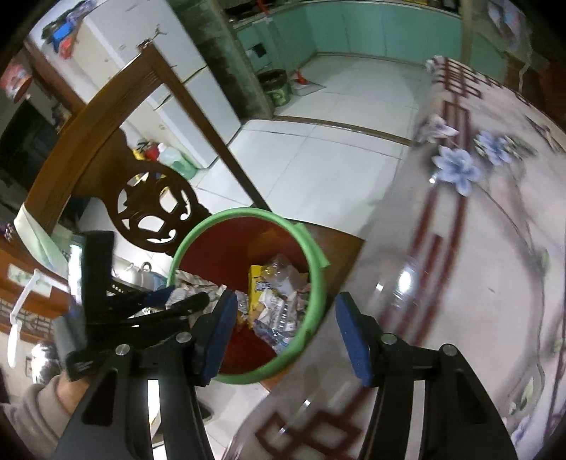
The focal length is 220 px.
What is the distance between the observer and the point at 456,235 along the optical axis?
0.480 feet

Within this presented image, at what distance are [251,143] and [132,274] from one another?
1290 mm

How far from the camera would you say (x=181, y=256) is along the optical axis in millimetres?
330

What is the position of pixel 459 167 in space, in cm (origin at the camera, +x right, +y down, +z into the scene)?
(18.7, -7.6, 16.6)

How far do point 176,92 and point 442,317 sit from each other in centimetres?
47.0

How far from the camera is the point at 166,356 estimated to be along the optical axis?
62mm

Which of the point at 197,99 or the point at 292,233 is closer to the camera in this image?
the point at 292,233

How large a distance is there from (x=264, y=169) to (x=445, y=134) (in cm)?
118.7

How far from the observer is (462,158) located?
16.8cm

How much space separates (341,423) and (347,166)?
1175 millimetres

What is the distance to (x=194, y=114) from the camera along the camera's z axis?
1.078ft

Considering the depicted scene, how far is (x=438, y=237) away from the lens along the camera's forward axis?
15.2cm

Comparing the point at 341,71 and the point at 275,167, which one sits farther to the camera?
the point at 341,71

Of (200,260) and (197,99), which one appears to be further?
(197,99)

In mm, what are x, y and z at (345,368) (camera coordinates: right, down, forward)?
(46, 95, 137)

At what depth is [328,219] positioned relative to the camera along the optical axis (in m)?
1.03

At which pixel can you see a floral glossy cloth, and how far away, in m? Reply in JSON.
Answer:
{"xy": [460, 230], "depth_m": 0.146}

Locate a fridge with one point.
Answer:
[187, 52]

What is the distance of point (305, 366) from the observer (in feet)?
0.53
